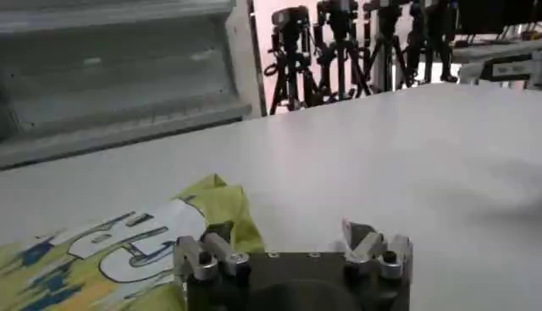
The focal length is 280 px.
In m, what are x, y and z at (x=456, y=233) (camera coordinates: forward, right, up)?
(0.216, 0.144, -0.058)

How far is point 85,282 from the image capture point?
0.179 meters

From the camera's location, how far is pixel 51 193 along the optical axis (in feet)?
1.240

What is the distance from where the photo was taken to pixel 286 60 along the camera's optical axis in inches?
47.12

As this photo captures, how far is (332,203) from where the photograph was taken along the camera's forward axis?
27.5 centimetres

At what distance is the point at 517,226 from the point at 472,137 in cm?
20.7

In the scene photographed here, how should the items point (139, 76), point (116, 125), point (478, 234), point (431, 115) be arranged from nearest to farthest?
1. point (478, 234)
2. point (431, 115)
3. point (116, 125)
4. point (139, 76)

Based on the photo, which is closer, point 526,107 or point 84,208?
point 84,208

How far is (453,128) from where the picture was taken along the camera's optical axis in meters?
0.427

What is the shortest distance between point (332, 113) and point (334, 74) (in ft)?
2.756

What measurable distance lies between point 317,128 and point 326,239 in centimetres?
30.0

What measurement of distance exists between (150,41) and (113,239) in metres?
1.196

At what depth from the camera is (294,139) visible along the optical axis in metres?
0.463

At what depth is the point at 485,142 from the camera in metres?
0.364

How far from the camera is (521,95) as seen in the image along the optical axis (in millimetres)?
550

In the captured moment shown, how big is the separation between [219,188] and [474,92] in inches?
24.62

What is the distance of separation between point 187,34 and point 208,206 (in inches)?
47.04

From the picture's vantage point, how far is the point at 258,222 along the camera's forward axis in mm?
260

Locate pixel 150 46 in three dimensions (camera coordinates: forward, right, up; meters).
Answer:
(1.192, -0.521, 0.485)

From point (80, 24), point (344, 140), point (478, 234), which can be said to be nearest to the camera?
point (478, 234)

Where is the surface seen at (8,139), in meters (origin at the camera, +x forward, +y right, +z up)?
(1.015, -0.964, 0.073)

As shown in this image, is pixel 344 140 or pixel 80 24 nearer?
pixel 344 140

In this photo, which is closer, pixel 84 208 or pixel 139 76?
pixel 84 208
